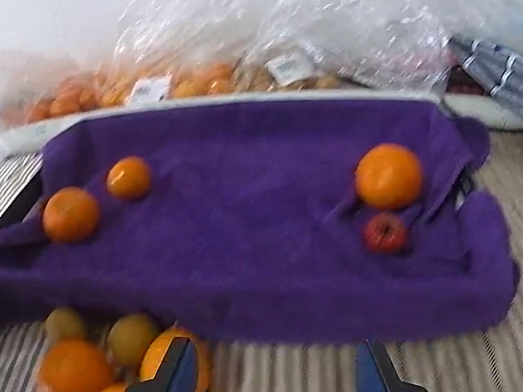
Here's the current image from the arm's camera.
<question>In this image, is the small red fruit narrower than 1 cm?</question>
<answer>no</answer>
